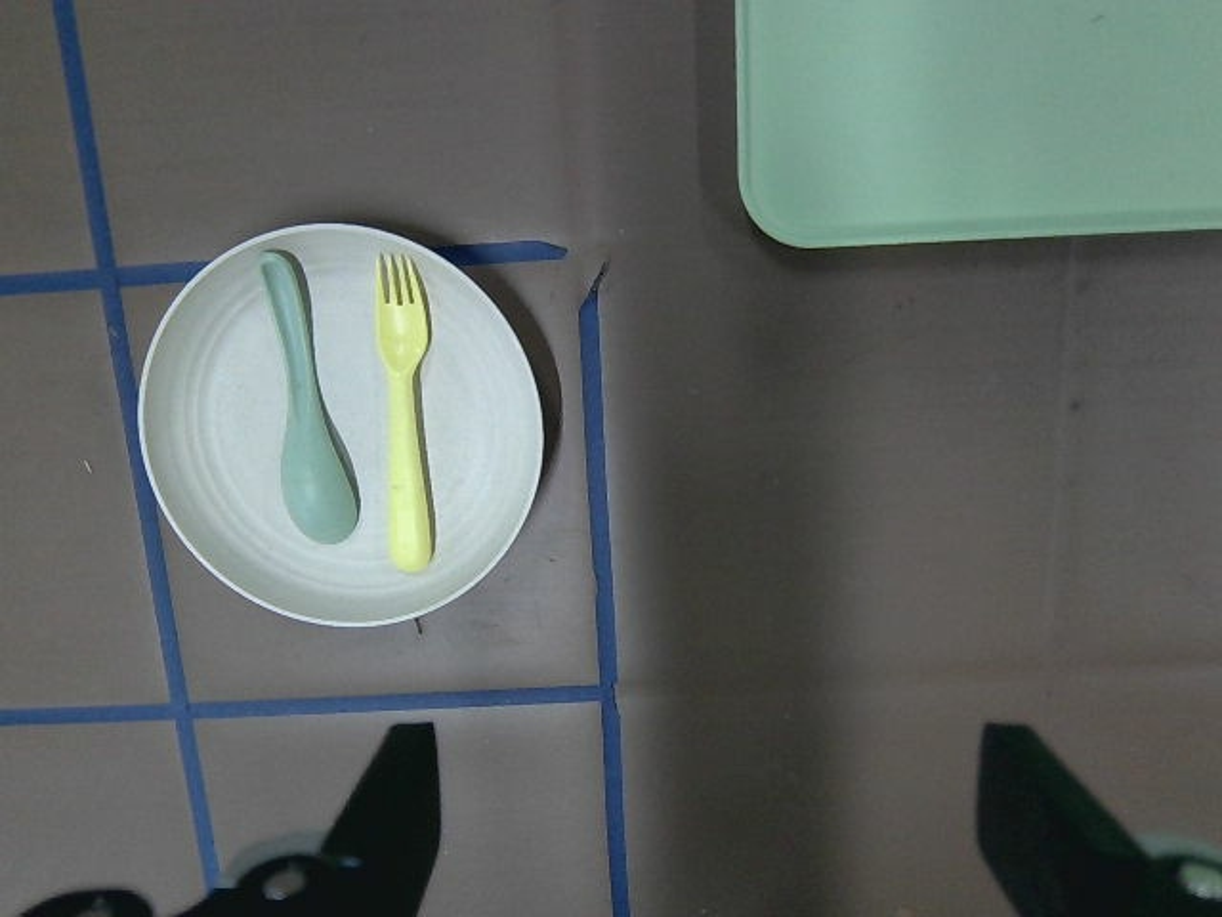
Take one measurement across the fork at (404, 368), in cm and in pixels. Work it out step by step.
Physical size ≈ 15.8 cm
Edge pixels: (403, 254), (406, 570)
Apparent size = sqrt((406 - 403)^2 + (570 - 254)^2) = 316 px
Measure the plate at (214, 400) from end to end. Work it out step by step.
Physical size ≈ 20.4 cm
Edge pixels: (340, 224), (340, 625)
Apparent size = 625 - 224 = 401 px
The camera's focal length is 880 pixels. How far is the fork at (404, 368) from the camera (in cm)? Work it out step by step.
Depth = focal length * physical size / apparent size = 880 * 15.8 / 316 = 44.0 cm
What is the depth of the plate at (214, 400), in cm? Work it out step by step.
Depth = focal length * physical size / apparent size = 880 * 20.4 / 401 = 44.8 cm
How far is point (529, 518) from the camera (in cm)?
46.4
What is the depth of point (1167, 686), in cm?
48.2
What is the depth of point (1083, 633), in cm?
47.5
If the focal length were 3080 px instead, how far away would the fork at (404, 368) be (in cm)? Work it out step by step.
Depth = focal length * physical size / apparent size = 3080 * 15.8 / 316 = 154.0 cm
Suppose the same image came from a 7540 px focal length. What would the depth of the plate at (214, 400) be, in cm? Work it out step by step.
Depth = focal length * physical size / apparent size = 7540 * 20.4 / 401 = 383.6 cm
